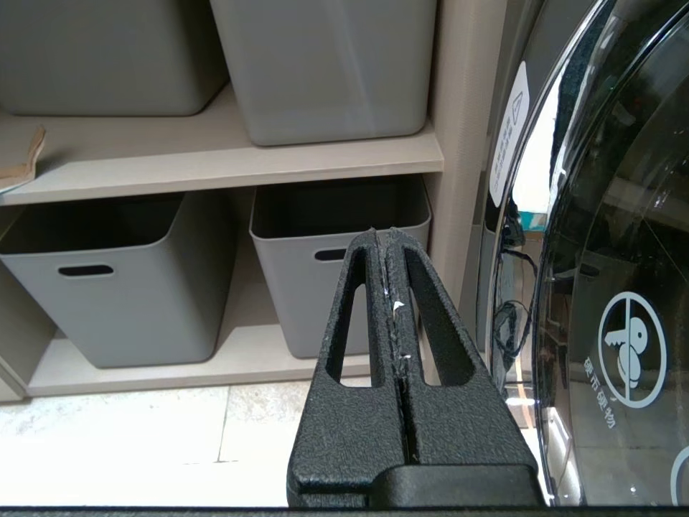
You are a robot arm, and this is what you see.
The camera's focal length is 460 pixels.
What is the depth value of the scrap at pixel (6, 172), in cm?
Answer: ~57.7 cm.
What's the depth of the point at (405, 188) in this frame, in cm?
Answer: ~73.3 cm.
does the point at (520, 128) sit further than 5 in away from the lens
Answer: Yes.
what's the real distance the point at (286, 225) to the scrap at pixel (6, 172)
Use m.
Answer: ~0.399 m.
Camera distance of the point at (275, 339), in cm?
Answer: ~86.3 cm.
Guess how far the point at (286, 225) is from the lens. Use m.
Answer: ~0.804 m.
